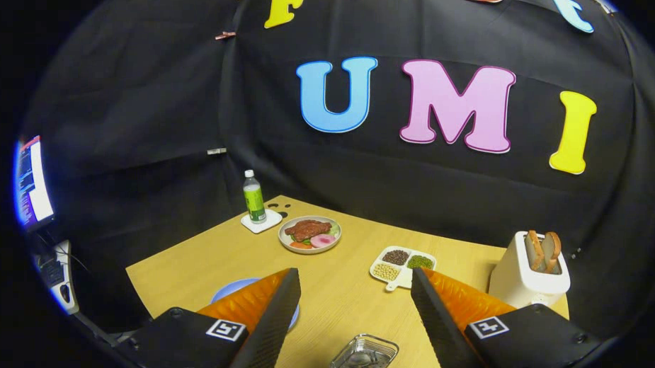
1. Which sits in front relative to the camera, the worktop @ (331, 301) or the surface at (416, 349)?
The surface at (416, 349)
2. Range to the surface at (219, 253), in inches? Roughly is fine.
26 in
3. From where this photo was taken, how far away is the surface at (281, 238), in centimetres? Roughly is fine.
72 cm
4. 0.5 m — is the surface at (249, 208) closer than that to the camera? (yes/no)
No
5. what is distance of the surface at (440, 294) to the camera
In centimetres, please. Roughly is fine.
10 cm
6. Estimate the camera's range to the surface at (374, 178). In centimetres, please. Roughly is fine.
79 cm
